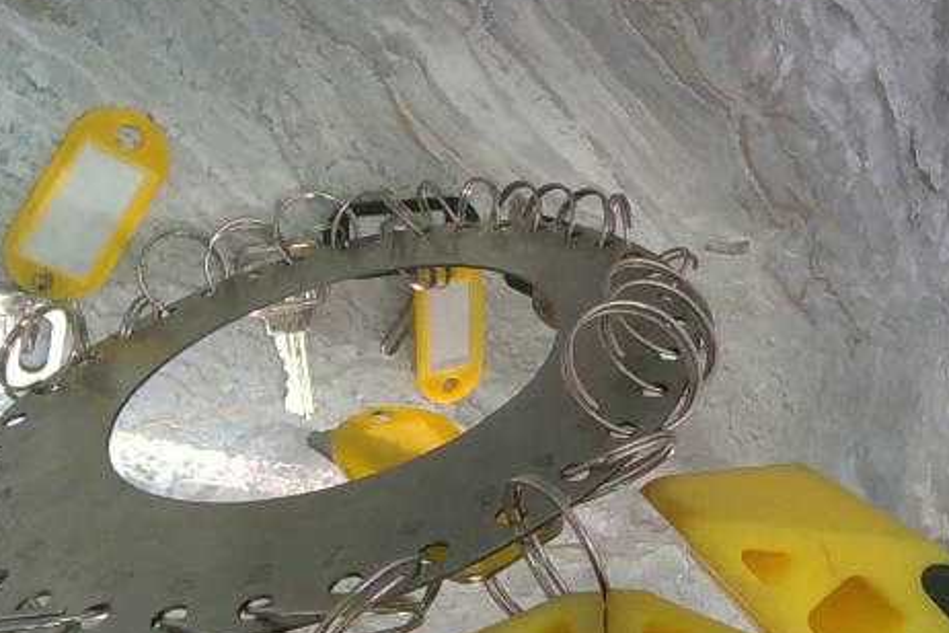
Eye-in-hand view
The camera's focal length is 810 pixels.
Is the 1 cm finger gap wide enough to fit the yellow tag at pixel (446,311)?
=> No.
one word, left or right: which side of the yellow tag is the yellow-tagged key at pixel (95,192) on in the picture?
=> Left.
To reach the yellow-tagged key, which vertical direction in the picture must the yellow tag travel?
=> Up.
